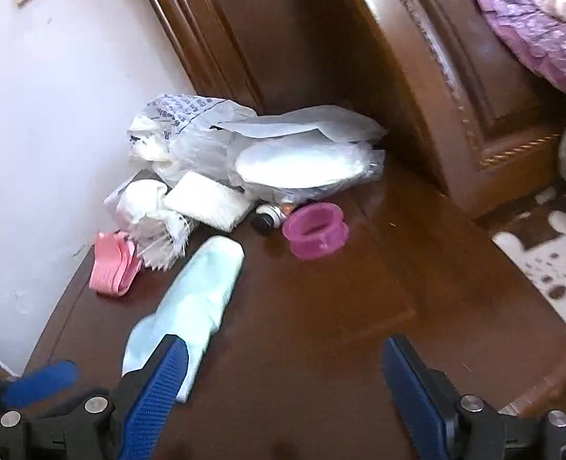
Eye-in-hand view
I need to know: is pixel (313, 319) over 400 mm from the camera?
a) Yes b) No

b)

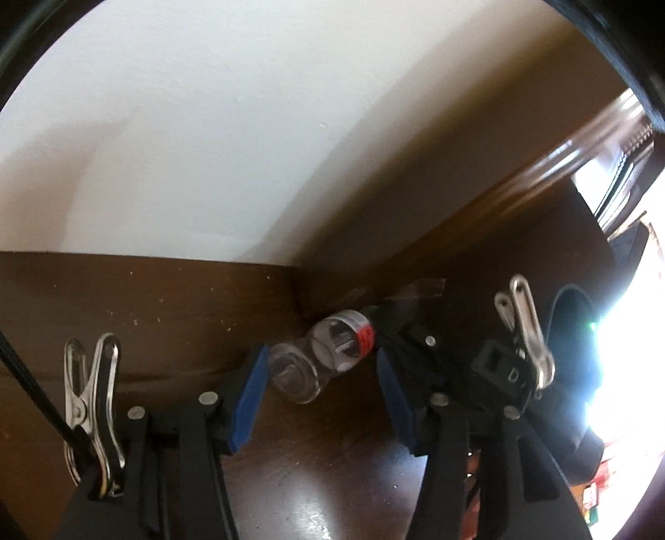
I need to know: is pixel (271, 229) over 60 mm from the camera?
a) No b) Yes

b)

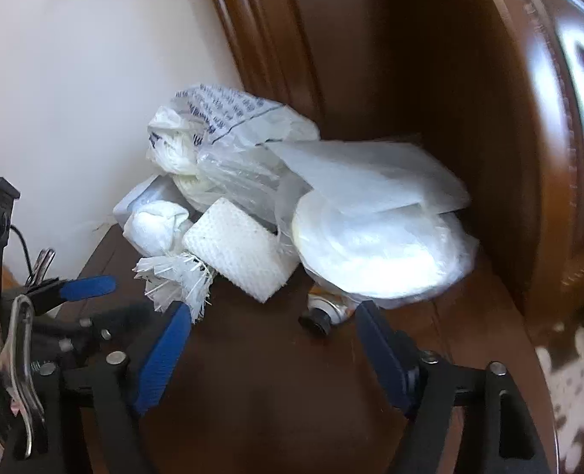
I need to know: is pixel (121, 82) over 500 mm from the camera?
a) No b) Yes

a)

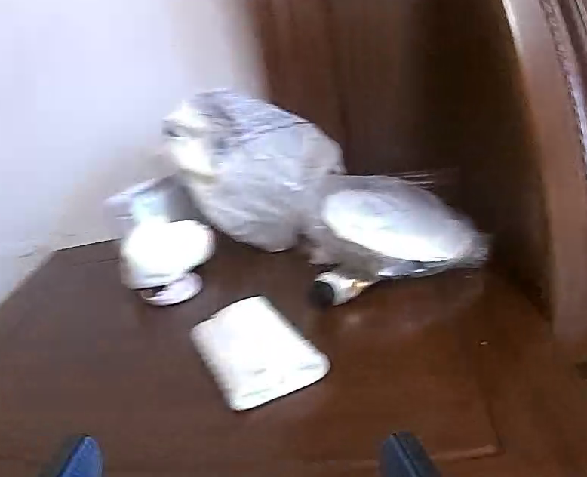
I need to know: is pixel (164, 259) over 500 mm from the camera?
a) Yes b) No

b)

